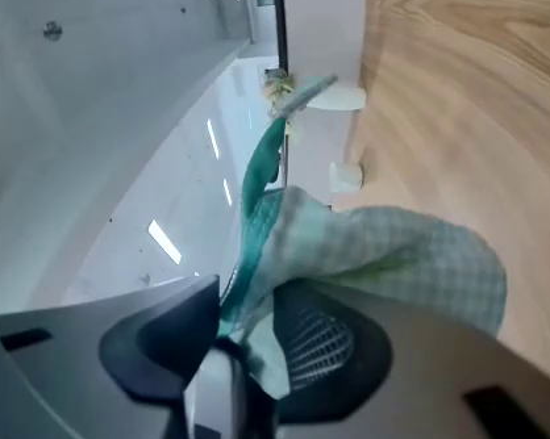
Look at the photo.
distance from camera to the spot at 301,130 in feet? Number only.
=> 2.3
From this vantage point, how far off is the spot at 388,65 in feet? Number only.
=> 1.1
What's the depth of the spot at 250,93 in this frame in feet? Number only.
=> 14.5
